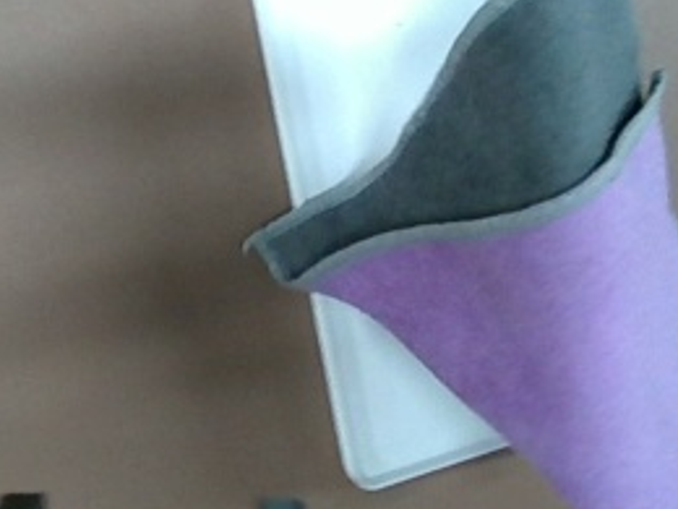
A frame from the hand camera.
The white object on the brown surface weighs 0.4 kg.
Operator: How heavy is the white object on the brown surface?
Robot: 0.4 kg
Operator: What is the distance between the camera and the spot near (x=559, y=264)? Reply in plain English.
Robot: Close to 29.0 cm.
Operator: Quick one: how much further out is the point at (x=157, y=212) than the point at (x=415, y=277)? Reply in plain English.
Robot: About 5.1 cm further away.
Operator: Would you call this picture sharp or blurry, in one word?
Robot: Blurry
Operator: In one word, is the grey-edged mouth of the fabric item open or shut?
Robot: Open
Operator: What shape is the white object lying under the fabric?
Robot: Rectangular with rounded corners
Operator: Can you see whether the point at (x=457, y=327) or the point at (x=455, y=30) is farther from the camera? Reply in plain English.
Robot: The farther one is the point at (x=455, y=30).
